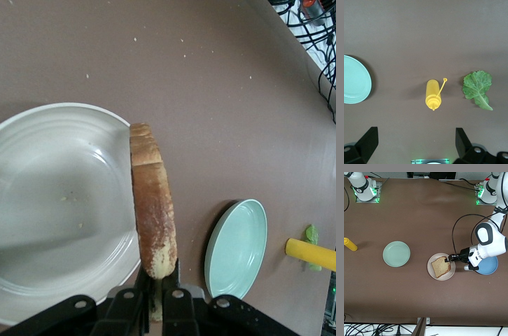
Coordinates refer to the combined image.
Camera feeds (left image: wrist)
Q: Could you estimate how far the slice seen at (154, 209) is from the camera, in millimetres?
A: Approx. 128 millimetres.
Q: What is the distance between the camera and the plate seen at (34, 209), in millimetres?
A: Approx. 237 millimetres.
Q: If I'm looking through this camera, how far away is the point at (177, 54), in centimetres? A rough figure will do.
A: Approx. 35 centimetres.
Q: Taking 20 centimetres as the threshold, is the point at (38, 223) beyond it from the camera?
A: Yes.
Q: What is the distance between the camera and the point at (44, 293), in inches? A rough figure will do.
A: Approx. 10 inches.
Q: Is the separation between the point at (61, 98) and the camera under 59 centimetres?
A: Yes.
